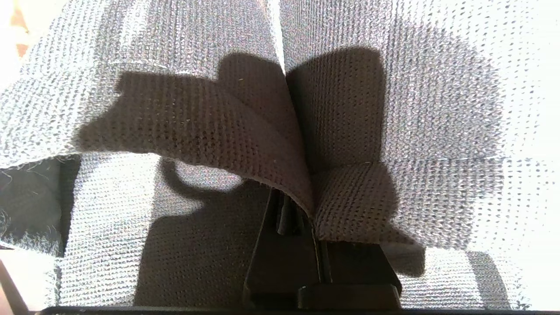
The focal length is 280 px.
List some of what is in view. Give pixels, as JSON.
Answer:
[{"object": "grey cloth", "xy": [271, 109]}]

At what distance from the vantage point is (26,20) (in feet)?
1.33

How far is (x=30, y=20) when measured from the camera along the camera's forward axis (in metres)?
0.40
